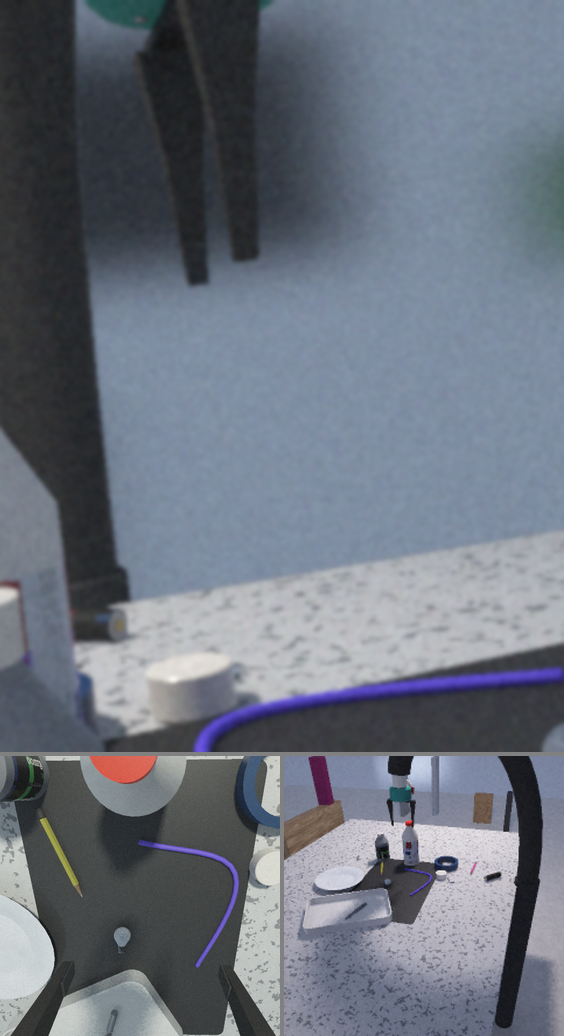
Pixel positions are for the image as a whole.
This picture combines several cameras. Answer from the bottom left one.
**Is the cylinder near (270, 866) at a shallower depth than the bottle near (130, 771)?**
No.

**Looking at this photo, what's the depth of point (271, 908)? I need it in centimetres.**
31.6 centimetres.

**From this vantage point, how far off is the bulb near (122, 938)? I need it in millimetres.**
319 millimetres.

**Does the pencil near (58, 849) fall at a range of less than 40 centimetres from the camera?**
Yes.

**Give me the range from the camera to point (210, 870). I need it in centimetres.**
29.9 centimetres.

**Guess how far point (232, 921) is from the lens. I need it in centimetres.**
32.6 centimetres.

